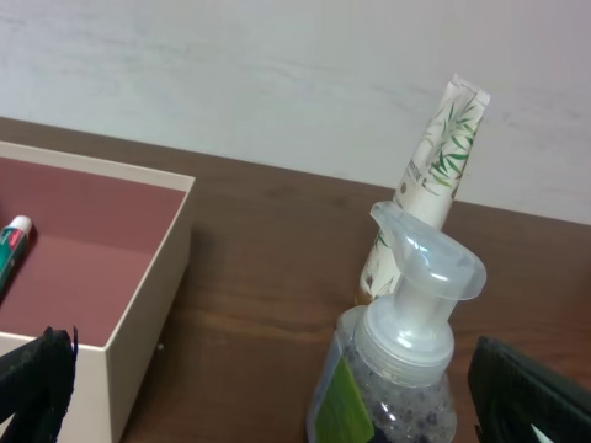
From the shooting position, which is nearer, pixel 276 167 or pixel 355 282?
pixel 355 282

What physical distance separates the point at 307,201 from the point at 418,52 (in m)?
0.24

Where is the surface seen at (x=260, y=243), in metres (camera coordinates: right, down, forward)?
(-0.039, 0.023, 0.432)

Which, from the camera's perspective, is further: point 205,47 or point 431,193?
point 205,47

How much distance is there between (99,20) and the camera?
0.51 m

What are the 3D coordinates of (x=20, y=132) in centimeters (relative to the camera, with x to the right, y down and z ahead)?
(-39.4, -12.8, 54.4)

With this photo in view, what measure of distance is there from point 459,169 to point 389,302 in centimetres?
13.0

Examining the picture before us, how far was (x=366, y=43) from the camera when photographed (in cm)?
52.9

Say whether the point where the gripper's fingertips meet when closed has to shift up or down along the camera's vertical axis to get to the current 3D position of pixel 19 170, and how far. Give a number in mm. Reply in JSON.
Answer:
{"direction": "up", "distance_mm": 79}

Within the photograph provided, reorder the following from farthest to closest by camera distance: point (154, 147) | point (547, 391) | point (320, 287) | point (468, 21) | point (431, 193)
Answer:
point (154, 147) → point (468, 21) → point (320, 287) → point (431, 193) → point (547, 391)

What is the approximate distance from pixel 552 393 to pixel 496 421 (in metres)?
0.02

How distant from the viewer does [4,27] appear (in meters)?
0.51

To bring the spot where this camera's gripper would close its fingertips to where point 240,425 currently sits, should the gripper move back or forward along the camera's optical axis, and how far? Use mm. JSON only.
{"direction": "forward", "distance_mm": 159}

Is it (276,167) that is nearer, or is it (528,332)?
(528,332)

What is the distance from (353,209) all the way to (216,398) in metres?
0.33

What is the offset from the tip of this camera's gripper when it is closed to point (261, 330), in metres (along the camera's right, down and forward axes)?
(-0.022, 0.055, 0.231)

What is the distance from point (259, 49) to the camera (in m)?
0.53

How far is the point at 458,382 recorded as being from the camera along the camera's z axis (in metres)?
0.32

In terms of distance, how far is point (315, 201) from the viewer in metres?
0.54

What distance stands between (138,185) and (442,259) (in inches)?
10.51

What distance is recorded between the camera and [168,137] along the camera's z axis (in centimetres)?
59.4

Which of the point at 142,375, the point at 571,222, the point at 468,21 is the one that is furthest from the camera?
the point at 571,222

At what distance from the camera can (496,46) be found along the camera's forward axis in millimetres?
533

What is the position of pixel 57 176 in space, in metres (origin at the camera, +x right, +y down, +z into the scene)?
(-0.208, -0.039, 0.335)

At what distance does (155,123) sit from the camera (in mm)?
582

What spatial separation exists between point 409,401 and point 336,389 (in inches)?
1.53

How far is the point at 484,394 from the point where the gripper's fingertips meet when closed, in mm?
49
